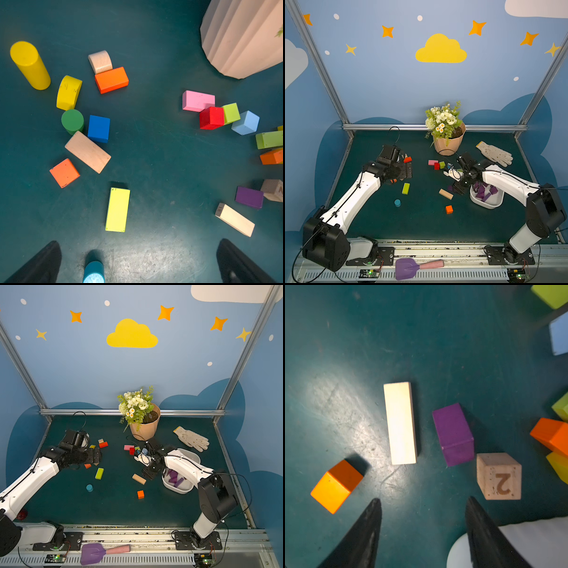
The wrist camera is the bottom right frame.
If I'm the end effector, what's the offset to the pale wooden oblong block at 400,423 from my fingertips?
Answer:
Left by 0.8 inches, up by 0.6 inches, forward by 2.9 inches.
The orange cube at 337,486, left of the hand or right of it?
Answer:
Left.
What's the distance from my viewpoint to the orange cube at 337,486?
Answer:
5.8 inches.
